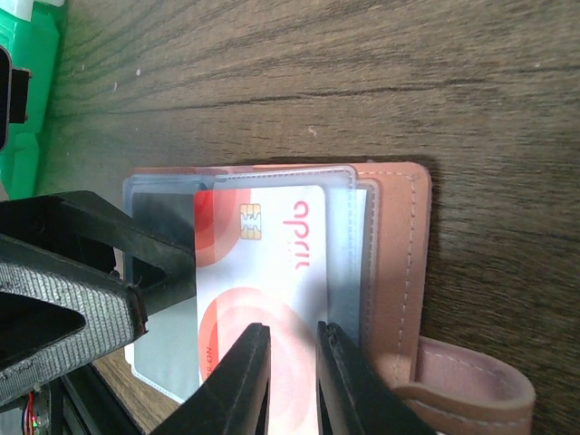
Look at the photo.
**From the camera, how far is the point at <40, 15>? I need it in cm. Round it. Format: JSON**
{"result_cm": 27}

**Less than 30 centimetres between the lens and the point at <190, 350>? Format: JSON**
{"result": true}

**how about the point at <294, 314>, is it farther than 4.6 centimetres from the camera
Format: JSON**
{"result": true}

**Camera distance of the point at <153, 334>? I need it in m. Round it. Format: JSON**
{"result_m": 0.16}

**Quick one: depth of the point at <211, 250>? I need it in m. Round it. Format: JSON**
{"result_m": 0.12}

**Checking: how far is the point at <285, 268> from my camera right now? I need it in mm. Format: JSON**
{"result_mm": 102}

